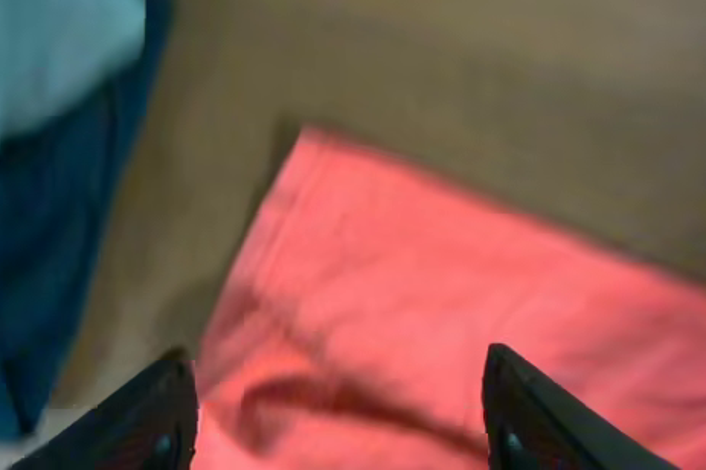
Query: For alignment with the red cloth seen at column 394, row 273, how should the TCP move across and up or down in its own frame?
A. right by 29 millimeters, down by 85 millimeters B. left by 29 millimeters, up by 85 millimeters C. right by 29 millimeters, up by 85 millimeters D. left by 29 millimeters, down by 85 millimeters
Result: A
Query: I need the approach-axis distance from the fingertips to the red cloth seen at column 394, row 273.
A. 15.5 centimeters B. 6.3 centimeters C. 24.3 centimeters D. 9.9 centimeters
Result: A
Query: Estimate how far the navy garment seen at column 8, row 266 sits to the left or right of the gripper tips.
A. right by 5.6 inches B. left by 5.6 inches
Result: B
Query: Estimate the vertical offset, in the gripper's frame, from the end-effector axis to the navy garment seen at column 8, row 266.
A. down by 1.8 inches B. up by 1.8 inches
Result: A
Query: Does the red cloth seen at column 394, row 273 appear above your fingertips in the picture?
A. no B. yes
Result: B
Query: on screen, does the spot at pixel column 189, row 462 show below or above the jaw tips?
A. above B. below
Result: B
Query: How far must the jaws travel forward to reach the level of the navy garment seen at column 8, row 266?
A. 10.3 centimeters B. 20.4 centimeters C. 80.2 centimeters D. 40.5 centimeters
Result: A
